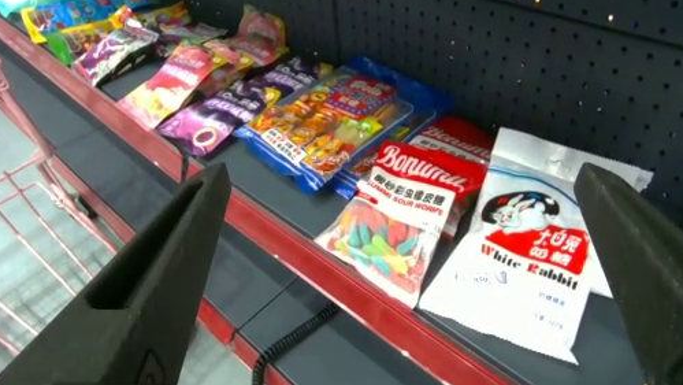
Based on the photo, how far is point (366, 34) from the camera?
0.68 meters

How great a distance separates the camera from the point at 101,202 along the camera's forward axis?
113.7cm

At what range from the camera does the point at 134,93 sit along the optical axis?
2.366 feet

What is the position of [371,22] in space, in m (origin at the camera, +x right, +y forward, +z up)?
(0.045, 0.657, 0.247)

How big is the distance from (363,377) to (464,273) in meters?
0.45

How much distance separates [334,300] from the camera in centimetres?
47.3

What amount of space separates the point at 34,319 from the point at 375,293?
3.245 ft

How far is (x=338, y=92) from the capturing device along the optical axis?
2.063 ft

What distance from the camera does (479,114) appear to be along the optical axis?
0.61 meters

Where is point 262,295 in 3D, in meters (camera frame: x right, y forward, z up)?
(-0.159, 0.923, -0.210)

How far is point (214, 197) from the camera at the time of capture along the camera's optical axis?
0.12m

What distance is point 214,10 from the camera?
930 mm

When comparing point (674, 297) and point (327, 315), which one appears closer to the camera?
point (674, 297)

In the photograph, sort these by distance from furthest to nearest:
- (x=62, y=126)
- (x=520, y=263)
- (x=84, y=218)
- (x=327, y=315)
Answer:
(x=62, y=126) → (x=84, y=218) → (x=327, y=315) → (x=520, y=263)

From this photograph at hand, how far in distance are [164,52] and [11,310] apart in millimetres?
743

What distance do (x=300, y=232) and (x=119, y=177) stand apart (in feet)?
2.92

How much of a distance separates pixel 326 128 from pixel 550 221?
290mm

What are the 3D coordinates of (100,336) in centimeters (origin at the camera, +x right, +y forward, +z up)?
(-3.8, 7.3, -2.3)

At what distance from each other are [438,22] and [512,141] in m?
0.20

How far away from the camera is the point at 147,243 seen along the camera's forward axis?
9.4cm

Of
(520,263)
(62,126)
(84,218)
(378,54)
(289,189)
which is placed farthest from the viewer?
(62,126)

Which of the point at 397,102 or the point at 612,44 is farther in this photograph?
the point at 397,102

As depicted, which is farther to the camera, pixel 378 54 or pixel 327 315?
pixel 327 315
